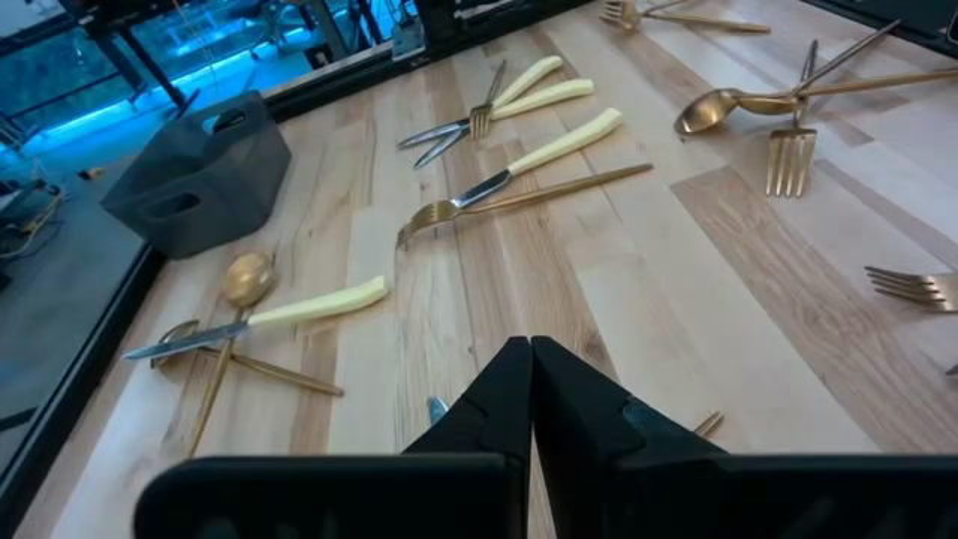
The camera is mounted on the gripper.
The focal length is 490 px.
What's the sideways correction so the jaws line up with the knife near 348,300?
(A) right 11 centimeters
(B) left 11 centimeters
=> B
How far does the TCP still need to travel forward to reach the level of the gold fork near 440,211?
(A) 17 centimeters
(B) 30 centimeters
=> B
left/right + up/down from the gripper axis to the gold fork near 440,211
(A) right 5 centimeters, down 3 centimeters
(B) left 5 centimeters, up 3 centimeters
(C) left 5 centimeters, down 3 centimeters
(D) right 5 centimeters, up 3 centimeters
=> C
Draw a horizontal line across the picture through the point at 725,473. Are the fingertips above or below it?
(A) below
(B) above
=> B
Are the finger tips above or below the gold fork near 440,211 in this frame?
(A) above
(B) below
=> B
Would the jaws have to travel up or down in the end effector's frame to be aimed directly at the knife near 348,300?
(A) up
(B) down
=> B
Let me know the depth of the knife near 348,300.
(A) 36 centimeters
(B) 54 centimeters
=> A
